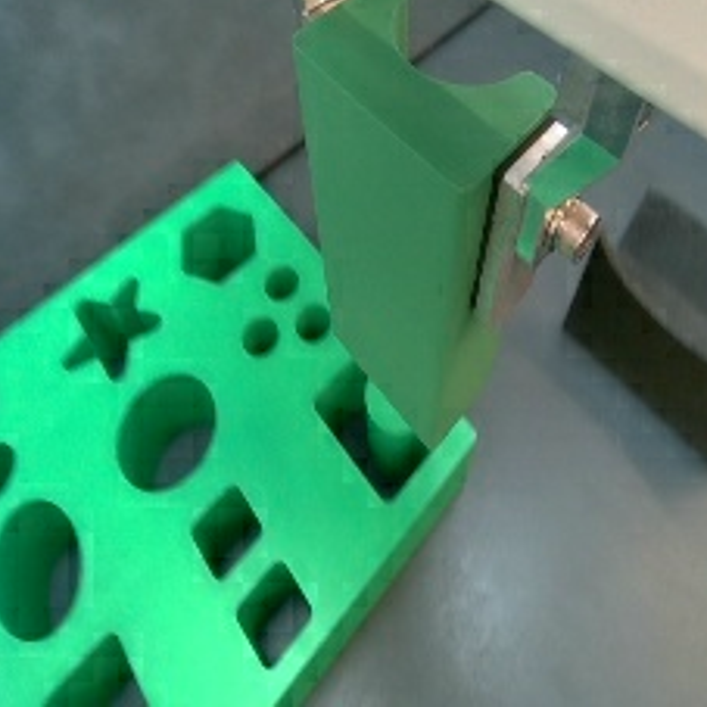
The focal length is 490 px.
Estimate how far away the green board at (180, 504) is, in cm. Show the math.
Actual size ≈ 23.1 cm
Opposite edges: (23, 323), (322, 669)
Size in pixels = √((322 − 23)² + (669 − 323)²) = 457 px
Distance from the camera = focal length × actual size / size in pixels = 490 × 23.1 / 457 = 24.8 cm
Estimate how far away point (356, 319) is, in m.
0.172
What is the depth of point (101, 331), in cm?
30.8
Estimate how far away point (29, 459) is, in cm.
25.1
